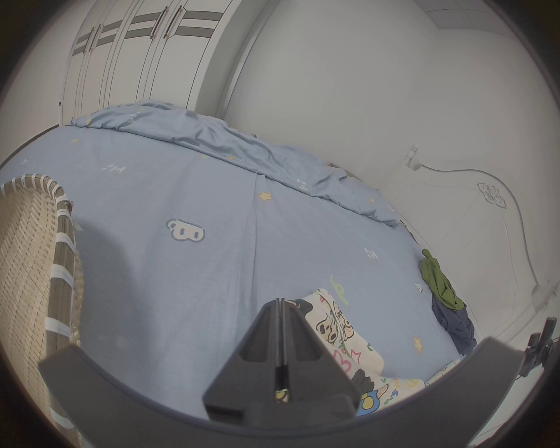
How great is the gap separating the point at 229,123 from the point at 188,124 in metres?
1.001

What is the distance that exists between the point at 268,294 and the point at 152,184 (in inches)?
10.19

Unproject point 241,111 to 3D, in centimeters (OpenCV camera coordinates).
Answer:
(-33.2, -98.2, 111.4)

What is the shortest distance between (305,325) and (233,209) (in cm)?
22.2

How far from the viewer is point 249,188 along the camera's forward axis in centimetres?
33.3

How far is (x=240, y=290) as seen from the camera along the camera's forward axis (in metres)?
0.155

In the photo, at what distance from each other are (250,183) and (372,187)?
2.666 feet

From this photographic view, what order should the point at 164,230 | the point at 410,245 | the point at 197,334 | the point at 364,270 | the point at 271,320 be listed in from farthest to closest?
the point at 410,245 → the point at 364,270 → the point at 164,230 → the point at 197,334 → the point at 271,320

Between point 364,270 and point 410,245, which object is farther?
point 410,245

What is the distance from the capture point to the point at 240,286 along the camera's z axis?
0.159 m

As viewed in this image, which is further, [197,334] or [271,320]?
[197,334]

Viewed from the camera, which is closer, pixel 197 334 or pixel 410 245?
pixel 197 334

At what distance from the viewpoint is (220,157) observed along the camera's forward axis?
39.2 centimetres

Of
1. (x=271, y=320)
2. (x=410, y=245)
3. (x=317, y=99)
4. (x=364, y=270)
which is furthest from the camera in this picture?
(x=317, y=99)

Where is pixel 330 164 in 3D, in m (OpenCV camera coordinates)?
(0.529, -0.625, 1.461)

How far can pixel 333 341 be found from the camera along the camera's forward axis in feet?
0.410

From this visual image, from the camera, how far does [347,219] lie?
1.501ft

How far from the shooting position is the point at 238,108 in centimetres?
109.2

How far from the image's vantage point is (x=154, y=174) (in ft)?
0.751

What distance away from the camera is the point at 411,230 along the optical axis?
33.04 inches

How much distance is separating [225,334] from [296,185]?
0.411 m

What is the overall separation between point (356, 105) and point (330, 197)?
134.2 centimetres

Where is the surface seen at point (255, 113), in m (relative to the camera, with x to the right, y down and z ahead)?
(-0.214, -0.970, 1.141)
